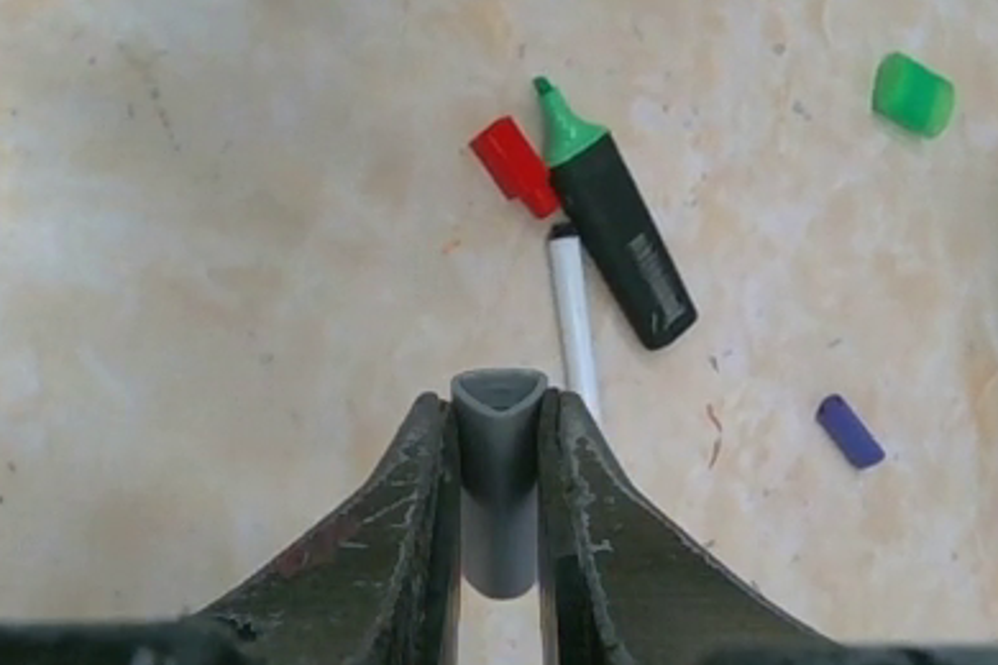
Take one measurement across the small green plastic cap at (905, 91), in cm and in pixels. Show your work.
True size ≈ 3.5 cm
Edges: (876, 77), (950, 114)
Size in pixels = √((950 - 876)² + (114 - 77)²) = 83 px
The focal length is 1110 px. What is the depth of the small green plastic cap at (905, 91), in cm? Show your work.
Depth = focal length × true size / size in pixels = 1110 × 3.5 / 83 = 46.8 cm
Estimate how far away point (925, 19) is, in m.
0.476
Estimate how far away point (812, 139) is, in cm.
43.5
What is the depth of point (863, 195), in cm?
44.7
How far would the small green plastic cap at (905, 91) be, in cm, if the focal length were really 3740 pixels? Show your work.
Depth = focal length × true size / size in pixels = 3740 × 3.5 / 83 = 157.7 cm
